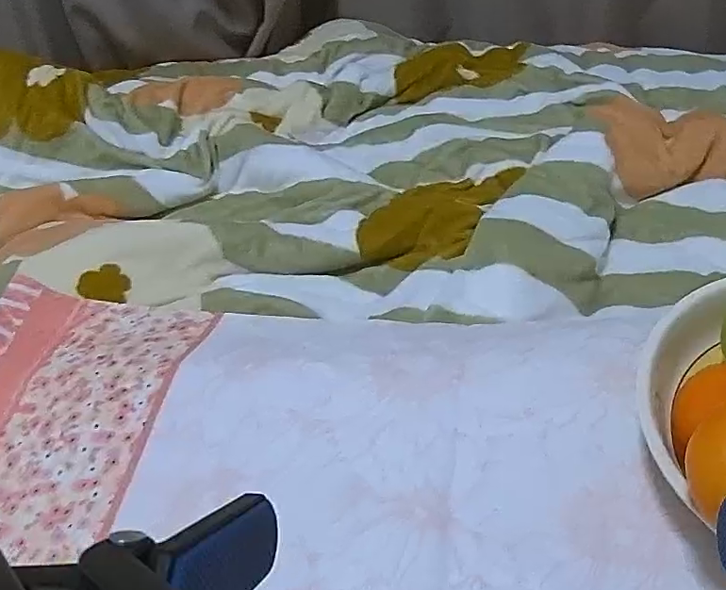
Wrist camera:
Operator: Guess how far the spot at 701,13 is from the lens.
(A) 16.7 in
(B) 83.6 in
(C) 28.6 in
(D) 48.9 in
Robot: (D) 48.9 in
Operator: Give an estimate of the distance between the bowl at 659,343 and the spot at 272,259.
(A) 21.2 in
(B) 12.3 in
(C) 36.5 in
(D) 62.8 in
Robot: (A) 21.2 in
Operator: Which is nearer to us in this shot, the spot at 272,259 or the bowl at 659,343?
(A) the bowl at 659,343
(B) the spot at 272,259
Robot: (A) the bowl at 659,343
